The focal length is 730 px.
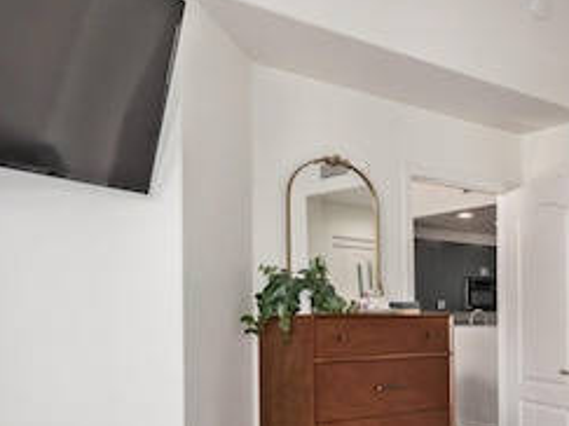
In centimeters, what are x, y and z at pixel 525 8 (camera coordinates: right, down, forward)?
(128, -108, 386)

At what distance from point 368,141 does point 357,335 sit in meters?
1.24

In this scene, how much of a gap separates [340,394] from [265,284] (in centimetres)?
73

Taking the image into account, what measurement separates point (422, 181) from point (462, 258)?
1801 millimetres

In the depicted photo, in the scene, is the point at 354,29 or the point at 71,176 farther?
the point at 354,29

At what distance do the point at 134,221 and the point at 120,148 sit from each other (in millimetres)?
263

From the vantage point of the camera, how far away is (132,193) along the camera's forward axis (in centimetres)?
262

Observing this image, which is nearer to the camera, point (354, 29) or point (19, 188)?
point (19, 188)

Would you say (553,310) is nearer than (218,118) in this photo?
No

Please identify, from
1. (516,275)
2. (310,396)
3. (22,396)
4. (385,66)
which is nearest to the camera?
(22,396)

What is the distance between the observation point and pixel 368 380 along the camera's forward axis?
10.0 ft

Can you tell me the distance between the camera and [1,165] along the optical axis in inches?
88.4

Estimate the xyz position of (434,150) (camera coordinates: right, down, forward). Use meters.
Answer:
(0.86, -0.35, 4.14)

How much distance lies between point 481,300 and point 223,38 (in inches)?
171

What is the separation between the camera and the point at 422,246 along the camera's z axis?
4.38 m

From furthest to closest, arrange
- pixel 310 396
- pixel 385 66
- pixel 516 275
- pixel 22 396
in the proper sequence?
pixel 516 275
pixel 385 66
pixel 310 396
pixel 22 396

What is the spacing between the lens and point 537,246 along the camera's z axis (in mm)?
4109

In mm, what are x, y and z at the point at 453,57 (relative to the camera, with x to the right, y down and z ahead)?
(818, -737, 3530)

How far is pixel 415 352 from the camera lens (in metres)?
3.21

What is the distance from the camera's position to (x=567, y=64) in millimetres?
4030

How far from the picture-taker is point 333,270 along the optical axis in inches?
144

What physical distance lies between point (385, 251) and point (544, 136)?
145 cm

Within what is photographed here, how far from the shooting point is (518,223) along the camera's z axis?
4301 millimetres
